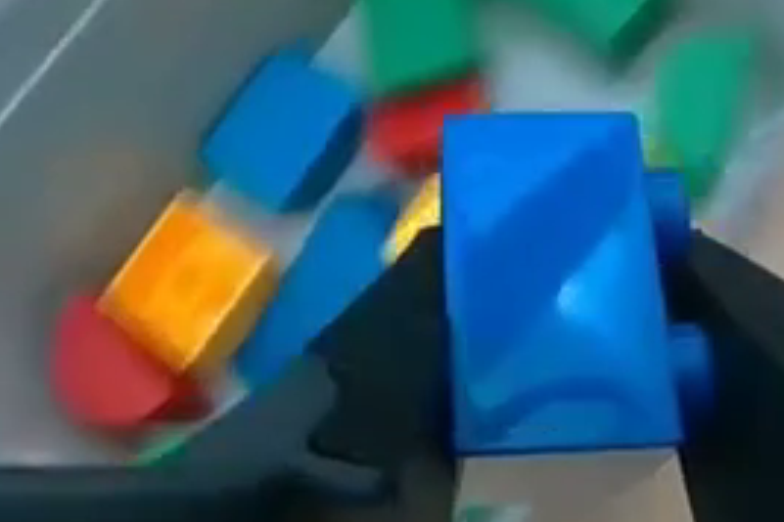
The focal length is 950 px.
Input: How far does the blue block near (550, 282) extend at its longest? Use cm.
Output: My estimate is 3.2 cm.
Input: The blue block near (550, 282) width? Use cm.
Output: Close to 1.9 cm.
